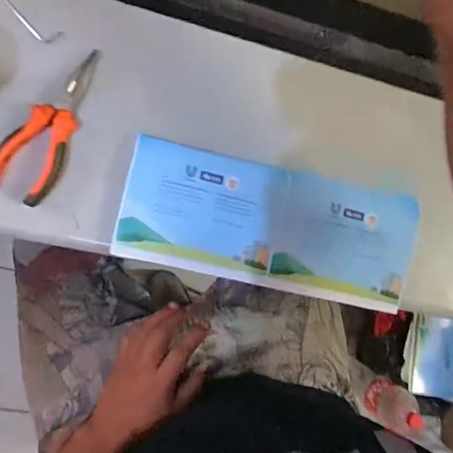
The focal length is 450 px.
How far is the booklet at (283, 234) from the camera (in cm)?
45.9
